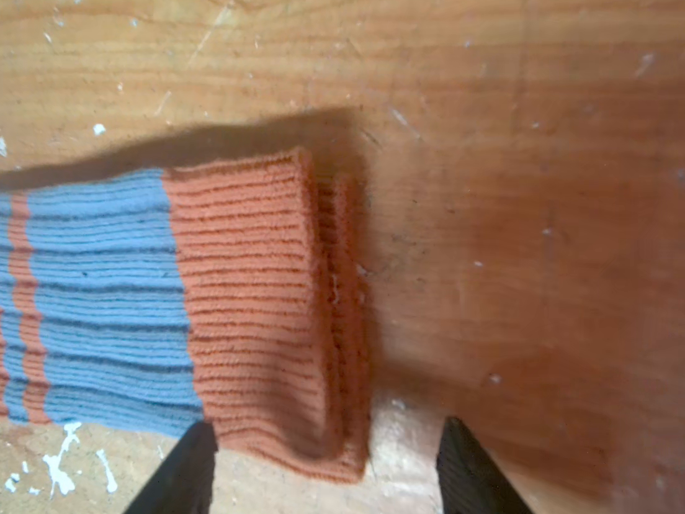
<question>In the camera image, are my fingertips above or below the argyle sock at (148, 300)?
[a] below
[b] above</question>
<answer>a</answer>
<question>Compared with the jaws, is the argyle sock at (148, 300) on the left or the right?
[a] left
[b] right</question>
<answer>a</answer>
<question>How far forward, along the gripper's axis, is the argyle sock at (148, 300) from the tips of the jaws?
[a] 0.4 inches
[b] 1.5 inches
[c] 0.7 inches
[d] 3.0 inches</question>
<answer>b</answer>
